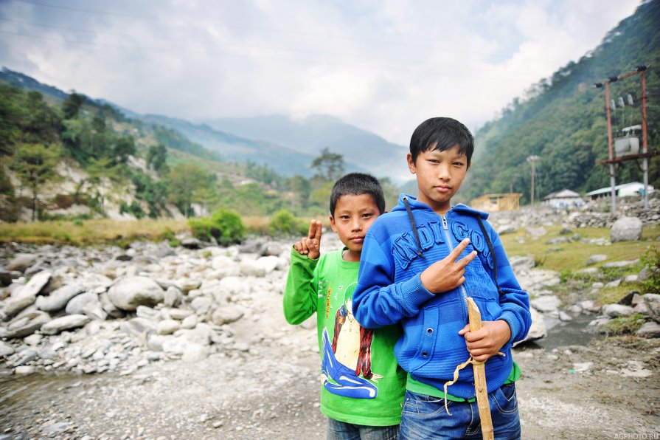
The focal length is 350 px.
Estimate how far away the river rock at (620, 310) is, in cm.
408.6
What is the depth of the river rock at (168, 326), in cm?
478.9
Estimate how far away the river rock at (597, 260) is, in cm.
555.5
